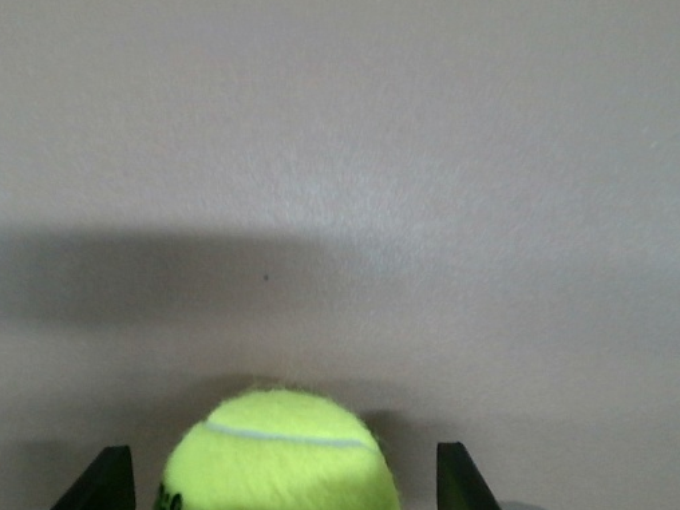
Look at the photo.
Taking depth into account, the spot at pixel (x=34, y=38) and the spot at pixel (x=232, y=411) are 127mm apart.
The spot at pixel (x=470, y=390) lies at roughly 173mm from the camera.
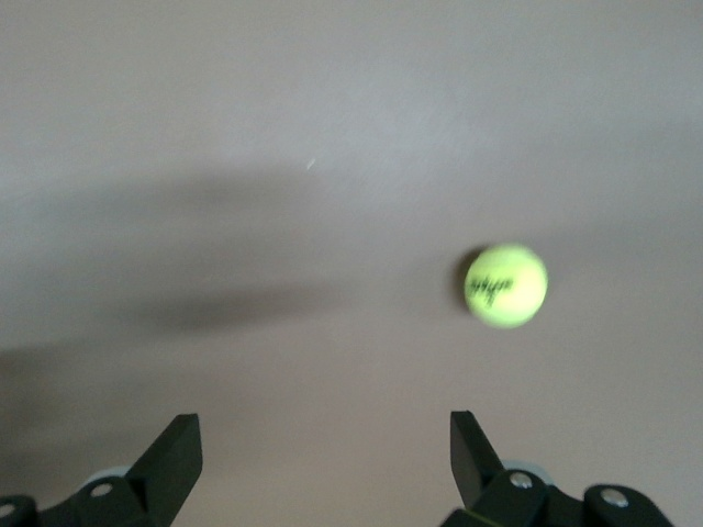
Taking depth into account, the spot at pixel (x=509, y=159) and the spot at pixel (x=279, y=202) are 207mm apart.
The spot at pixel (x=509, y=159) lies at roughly 379mm from the camera.
